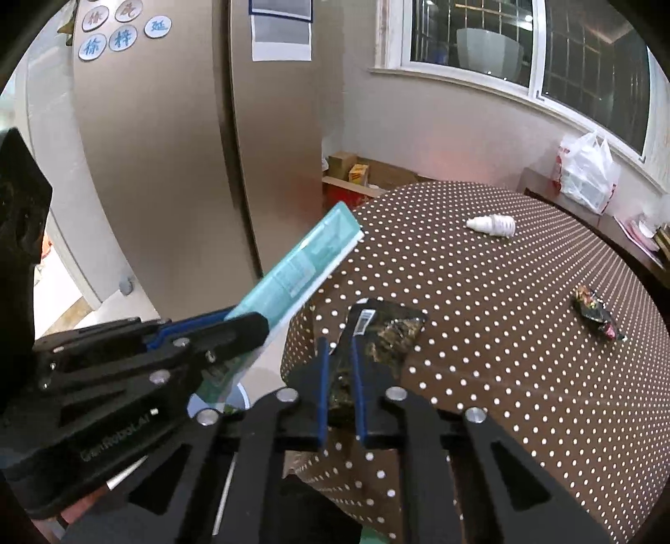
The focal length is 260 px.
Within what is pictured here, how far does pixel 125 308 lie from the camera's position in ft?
3.282

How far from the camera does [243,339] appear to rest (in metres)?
0.130

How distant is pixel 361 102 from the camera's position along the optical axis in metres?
1.126

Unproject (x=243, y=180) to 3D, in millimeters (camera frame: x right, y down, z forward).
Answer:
(-307, -338, 781)

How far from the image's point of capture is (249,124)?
0.682 metres

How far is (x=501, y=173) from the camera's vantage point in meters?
0.917

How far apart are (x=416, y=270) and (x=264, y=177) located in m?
0.796

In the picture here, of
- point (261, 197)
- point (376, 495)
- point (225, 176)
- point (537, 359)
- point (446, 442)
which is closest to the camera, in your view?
point (446, 442)

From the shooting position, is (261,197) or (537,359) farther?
(261,197)

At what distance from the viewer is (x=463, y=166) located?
1.019 m

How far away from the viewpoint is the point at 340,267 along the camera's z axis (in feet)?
0.723

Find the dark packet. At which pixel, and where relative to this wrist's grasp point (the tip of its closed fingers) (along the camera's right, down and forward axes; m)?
[385, 330], offset (0.031, -0.005, 0.035)

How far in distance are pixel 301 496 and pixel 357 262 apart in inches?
11.77

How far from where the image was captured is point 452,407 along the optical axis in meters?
0.129

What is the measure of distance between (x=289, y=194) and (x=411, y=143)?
0.665 meters

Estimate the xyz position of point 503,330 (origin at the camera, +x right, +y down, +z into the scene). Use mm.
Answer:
(130, 38, 167)

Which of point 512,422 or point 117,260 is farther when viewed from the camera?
point 117,260

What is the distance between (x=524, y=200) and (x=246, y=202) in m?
0.823
